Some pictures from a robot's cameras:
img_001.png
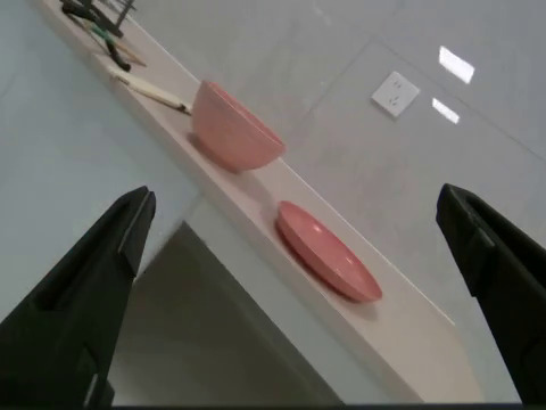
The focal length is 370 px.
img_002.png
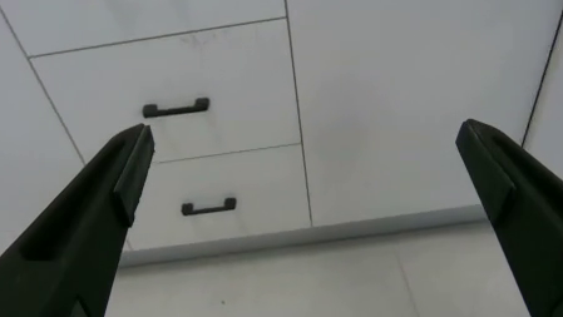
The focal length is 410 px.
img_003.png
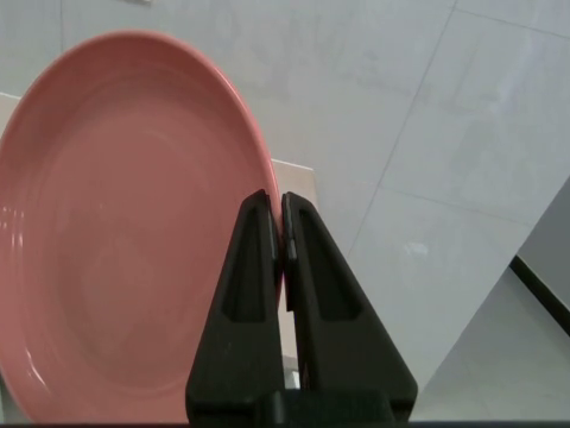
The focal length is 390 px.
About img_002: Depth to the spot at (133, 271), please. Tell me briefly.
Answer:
That's 91.5 centimeters.
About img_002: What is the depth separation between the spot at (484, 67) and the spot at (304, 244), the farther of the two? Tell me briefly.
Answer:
The gap is 28.0 centimeters.
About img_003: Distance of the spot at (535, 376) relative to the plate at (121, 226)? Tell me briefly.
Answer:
Around 182.5 centimeters, point to point.
